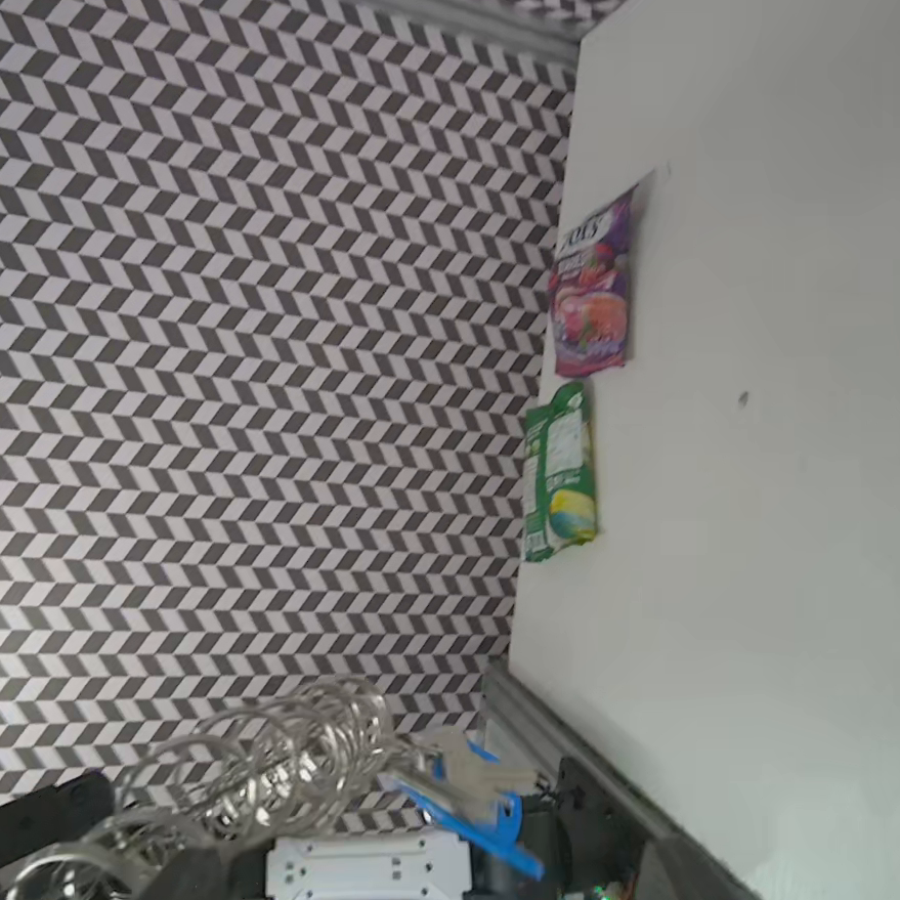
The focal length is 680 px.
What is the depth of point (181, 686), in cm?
74.9
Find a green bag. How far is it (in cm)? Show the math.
Location: (557, 424)
Opposite edges: (560, 388), (560, 549)
Apparent size = 549 − 388 = 161 px
Real size ≈ 15.5 cm
Distance from the camera = focal length × real size ÷ apparent size = 680 × 15.5 ÷ 161 = 65.5 cm
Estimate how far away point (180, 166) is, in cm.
67.9
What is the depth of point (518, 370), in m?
0.810
